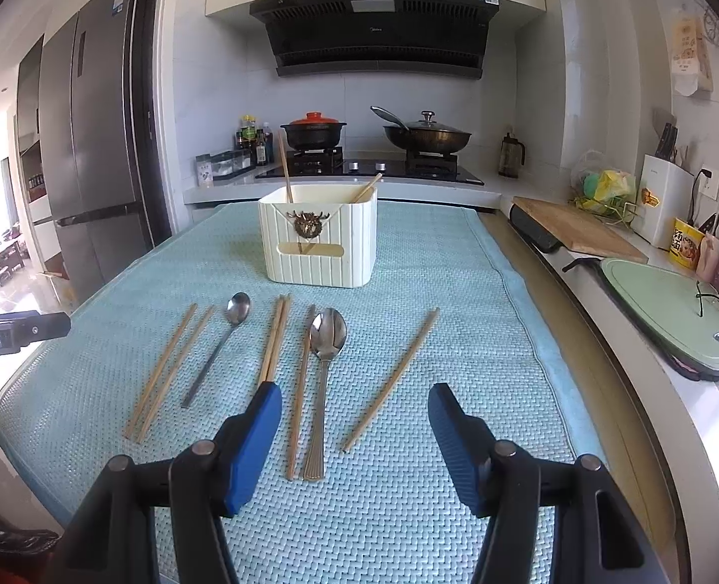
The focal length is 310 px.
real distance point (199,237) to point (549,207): 837 millimetres
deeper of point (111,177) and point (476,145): point (476,145)
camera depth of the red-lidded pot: 988 millimetres
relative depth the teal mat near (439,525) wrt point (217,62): -736 millimetres
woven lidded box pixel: not in this picture
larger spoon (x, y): (324,379)
